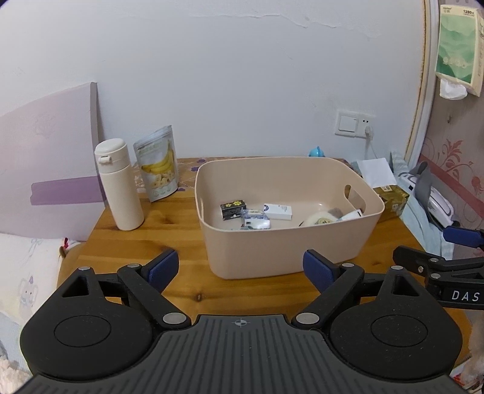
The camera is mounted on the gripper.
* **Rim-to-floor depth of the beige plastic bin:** 115 mm
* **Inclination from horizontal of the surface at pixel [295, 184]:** 84°
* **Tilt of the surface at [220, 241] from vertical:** 5°
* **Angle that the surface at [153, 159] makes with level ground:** 80°
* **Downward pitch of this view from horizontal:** 34°
